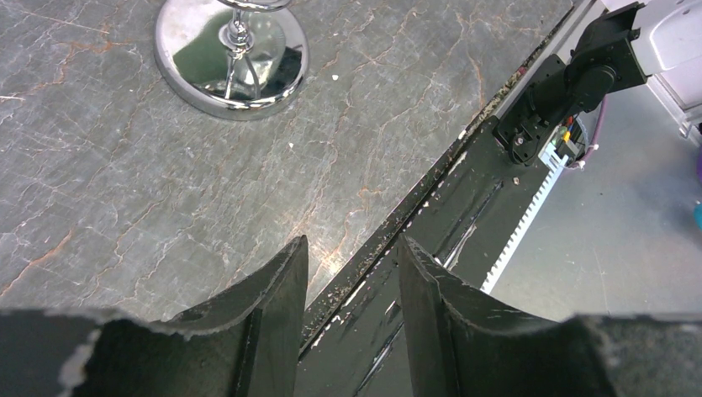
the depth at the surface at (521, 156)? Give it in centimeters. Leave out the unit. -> 47.0
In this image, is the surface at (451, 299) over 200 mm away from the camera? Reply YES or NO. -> NO
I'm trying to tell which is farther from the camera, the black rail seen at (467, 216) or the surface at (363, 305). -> black rail seen at (467, 216)
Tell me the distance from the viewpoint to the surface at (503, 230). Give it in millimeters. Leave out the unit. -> 441
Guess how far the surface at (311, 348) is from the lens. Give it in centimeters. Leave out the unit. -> 33.3
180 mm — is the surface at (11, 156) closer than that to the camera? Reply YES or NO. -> NO
